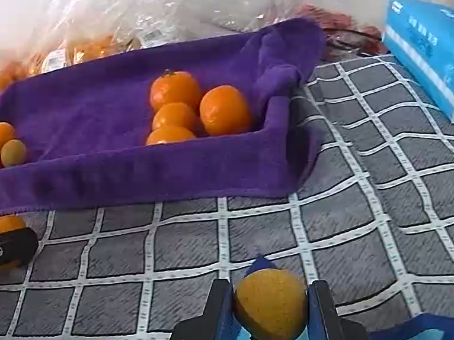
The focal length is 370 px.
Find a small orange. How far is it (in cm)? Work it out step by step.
Location: (225, 112)
Edges: (200, 116), (247, 105)
Size in the image = √((247 - 200)² + (116 - 105)²) = 48 px
Actual size ≈ 3.3 cm
Distance = focal length × actual size / size in the image = 370 × 3.3 / 48 = 25.4 cm
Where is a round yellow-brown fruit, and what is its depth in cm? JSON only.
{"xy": [271, 296], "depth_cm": 11.0}
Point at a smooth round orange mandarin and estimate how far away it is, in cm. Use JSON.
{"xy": [172, 133], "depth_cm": 23.1}
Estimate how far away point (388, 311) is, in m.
0.149
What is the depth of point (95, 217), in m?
0.223
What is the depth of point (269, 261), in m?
0.183
